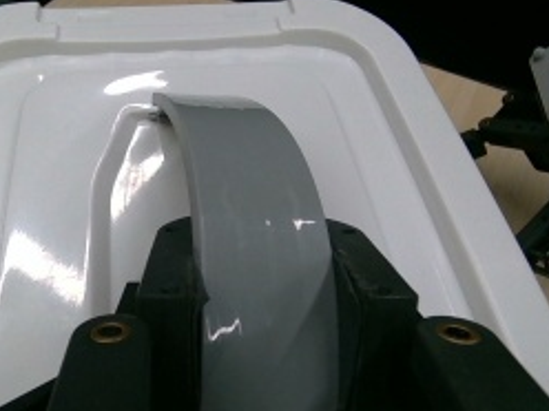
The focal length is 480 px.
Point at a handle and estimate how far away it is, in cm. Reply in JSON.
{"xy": [257, 224], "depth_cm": 9.3}
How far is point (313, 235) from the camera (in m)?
0.093
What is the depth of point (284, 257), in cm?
9.0
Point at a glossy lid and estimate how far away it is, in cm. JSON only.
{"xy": [14, 224], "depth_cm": 19.5}
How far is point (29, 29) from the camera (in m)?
0.242
